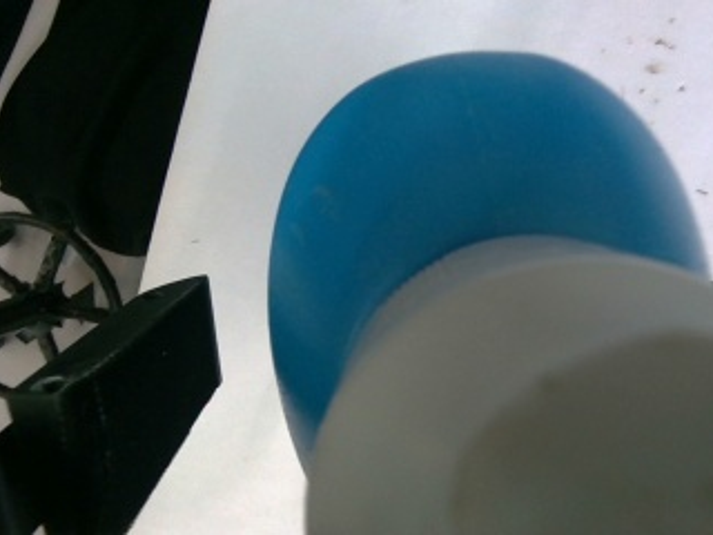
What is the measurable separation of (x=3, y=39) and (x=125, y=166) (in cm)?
8.9

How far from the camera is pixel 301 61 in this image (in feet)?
0.675

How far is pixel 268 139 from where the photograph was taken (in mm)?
213

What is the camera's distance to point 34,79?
0.968 feet

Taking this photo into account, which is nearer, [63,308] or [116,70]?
[116,70]

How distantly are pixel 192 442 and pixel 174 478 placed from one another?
22 millimetres

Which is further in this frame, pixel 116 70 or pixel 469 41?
pixel 116 70

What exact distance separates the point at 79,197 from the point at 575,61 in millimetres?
294

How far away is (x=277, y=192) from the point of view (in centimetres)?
21.6

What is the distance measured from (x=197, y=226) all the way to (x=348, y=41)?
104mm

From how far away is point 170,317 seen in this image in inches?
3.49

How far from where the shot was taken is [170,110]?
0.979ft

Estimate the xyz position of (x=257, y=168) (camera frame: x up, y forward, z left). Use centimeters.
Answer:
(4.3, 21.5, 4.3)

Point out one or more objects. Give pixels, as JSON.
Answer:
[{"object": "cap", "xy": [613, 402]}]

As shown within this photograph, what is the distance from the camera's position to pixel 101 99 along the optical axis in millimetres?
297

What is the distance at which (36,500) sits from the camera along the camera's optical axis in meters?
0.068

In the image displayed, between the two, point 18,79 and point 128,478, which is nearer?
point 128,478

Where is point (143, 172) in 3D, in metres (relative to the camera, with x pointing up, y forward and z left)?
(0.059, 0.309, 0.130)
